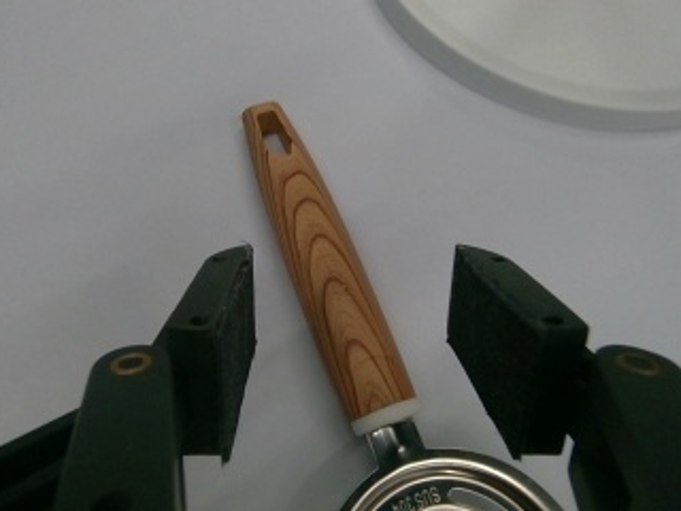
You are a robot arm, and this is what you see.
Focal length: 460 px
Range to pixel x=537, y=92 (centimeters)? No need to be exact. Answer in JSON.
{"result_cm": 19}
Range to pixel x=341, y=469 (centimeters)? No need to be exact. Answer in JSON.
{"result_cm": 14}
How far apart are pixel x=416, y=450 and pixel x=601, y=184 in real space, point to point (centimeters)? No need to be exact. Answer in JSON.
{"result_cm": 13}
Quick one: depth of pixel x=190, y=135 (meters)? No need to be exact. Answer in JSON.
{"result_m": 0.18}
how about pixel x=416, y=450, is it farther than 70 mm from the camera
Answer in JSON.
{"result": true}
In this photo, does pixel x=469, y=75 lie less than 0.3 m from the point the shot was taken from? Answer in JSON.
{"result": true}
